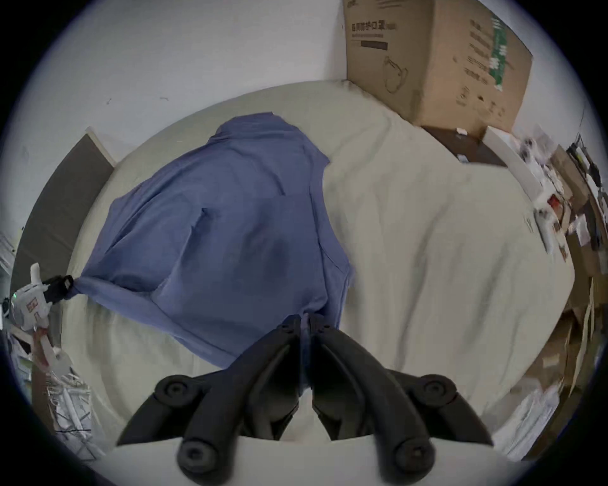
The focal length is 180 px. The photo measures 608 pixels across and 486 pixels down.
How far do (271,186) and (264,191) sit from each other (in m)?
0.013

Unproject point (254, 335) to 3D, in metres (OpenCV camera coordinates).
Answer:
(-0.050, 0.093, 0.162)

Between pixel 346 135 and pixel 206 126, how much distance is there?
0.492 metres

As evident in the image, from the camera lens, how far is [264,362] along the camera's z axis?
6.2 cm

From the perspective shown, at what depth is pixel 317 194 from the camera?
246 millimetres

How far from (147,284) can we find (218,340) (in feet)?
0.508

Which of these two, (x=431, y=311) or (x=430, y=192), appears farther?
(x=430, y=192)

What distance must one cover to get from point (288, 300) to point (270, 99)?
69.2 cm

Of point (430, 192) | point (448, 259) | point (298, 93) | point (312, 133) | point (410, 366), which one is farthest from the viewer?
point (298, 93)

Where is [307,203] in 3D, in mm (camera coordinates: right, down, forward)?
(5, -54, 240)

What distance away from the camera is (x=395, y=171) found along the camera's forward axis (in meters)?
0.258

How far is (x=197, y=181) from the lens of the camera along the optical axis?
0.264m

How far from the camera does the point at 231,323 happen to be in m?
0.172

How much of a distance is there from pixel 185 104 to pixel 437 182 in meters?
1.128

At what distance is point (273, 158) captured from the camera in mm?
279

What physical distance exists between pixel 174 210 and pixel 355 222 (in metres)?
0.286

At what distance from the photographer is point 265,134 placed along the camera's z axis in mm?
313

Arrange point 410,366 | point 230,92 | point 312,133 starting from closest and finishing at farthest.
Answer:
1. point 410,366
2. point 312,133
3. point 230,92

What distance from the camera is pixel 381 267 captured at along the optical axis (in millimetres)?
188

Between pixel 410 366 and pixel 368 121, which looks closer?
pixel 410 366

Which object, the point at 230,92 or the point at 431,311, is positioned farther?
the point at 230,92

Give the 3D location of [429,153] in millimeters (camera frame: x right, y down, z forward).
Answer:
(258, -185, 280)

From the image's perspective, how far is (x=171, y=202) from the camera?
0.833 ft
